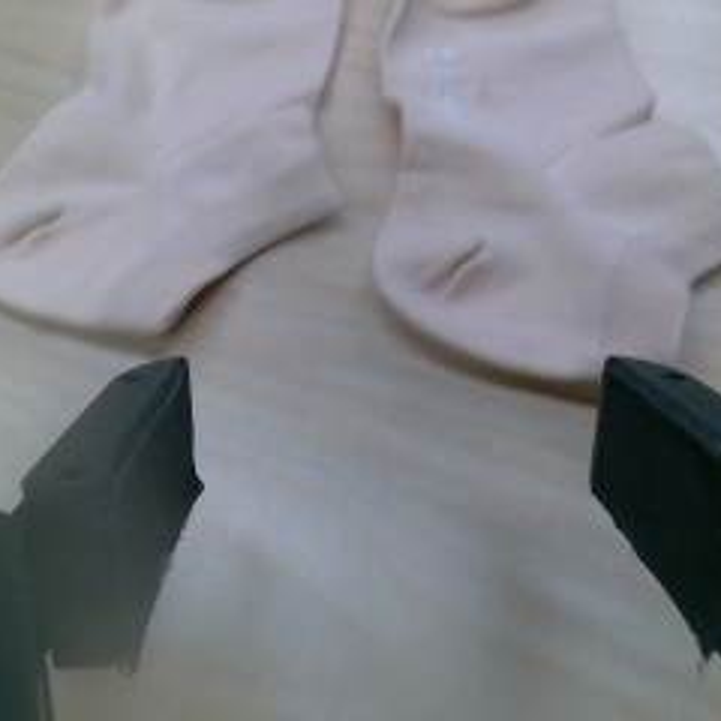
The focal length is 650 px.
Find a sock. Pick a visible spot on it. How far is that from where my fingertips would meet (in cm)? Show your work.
Where the fingertips would meet: pixel (386, 410), depth ≈ 11.2 cm
Sock: pixel (166, 172), depth ≈ 18.7 cm
Forward = object depth - fingertip depth = 18.7 - 11.2 = 7.5 cm
Right of the fingertips ≈ -5.7 cm
Down from the fingertips ≈ -6.3 cm
Distance = √(forward² + right² + down²) = √(7.5² + (-5.7)² + (-6.3)²) = 11.3 cm
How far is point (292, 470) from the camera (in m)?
0.139
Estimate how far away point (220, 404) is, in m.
0.148
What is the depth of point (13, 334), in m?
0.158
